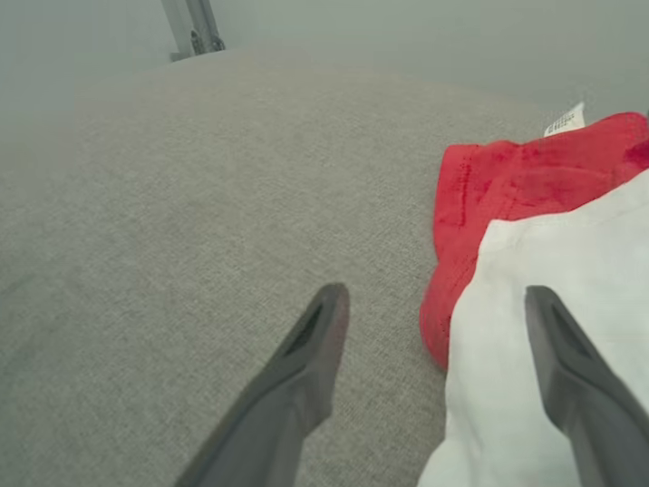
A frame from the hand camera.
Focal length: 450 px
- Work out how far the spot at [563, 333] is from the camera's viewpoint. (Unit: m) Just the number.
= 0.081
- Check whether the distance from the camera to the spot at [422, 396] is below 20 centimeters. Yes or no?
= yes
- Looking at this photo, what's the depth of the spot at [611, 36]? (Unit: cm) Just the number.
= 51.6
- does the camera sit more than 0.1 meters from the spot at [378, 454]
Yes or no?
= yes
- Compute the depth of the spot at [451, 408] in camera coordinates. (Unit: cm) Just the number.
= 12.5
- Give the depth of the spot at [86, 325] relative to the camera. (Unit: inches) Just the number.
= 9.3
